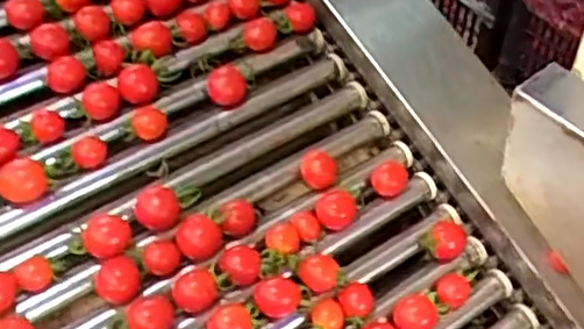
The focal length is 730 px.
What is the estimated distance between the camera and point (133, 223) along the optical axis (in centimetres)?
50.5

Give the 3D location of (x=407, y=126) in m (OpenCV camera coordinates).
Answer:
(0.094, -0.031, 0.600)

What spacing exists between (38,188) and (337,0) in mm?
312

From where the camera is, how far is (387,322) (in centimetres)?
52.7

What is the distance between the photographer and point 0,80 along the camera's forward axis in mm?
525

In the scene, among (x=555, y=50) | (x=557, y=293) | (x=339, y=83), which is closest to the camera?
(x=557, y=293)

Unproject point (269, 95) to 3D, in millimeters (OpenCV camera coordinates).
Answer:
(-18, -55, 585)

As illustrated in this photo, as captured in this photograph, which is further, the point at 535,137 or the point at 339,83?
the point at 339,83

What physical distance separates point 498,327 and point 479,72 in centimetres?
21.0

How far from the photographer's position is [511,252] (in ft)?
1.841

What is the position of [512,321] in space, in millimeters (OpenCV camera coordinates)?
(164, 117, 550)

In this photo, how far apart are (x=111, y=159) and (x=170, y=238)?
0.241 feet

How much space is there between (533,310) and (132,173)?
0.319 metres

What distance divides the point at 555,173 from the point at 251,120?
22.6 cm

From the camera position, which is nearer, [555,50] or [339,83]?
[339,83]

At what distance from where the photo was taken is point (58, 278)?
1.575 ft

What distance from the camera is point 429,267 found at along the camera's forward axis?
55.0 centimetres

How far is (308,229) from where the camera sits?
53.3cm

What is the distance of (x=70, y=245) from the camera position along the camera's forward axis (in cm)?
48.9

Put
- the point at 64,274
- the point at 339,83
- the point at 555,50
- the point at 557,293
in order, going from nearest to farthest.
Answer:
the point at 64,274
the point at 557,293
the point at 339,83
the point at 555,50

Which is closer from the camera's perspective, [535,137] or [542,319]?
[535,137]

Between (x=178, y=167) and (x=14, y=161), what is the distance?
0.373 ft

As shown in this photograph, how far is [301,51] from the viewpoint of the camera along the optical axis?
1.990ft
